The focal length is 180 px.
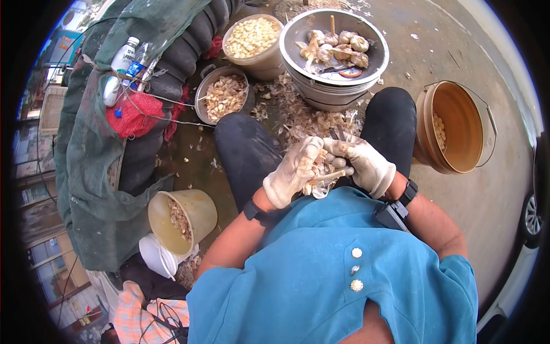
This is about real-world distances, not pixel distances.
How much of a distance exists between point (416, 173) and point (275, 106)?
784 mm

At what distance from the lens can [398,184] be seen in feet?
0.787

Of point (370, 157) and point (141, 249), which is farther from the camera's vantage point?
point (141, 249)

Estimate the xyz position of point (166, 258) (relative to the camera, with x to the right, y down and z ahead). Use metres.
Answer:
(-0.581, 0.421, 0.684)

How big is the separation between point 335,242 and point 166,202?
35.05 inches

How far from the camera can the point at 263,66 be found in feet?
2.006

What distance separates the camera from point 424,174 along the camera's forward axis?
676mm

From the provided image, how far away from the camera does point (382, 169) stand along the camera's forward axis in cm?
24.5

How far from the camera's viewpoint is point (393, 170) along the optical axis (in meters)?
0.239

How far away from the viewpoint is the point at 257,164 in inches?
15.61

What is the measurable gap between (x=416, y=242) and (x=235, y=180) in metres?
0.386

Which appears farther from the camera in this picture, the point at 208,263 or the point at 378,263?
the point at 208,263

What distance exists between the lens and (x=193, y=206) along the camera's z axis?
2.410 ft

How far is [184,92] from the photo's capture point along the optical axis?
86.0 centimetres

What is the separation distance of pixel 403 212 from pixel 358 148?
0.430ft

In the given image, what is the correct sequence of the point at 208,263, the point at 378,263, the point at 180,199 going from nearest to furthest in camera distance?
the point at 378,263
the point at 208,263
the point at 180,199

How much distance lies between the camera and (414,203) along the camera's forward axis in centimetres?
22.7

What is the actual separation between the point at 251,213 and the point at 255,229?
3.4 centimetres

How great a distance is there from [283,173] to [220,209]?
738 mm

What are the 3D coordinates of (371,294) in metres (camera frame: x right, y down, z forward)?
(0.093, 0.123, 0.132)

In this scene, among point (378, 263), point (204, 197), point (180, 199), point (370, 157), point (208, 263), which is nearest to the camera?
point (378, 263)

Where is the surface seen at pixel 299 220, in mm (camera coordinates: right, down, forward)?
(34, 82, 312)

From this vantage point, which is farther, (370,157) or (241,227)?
(241,227)
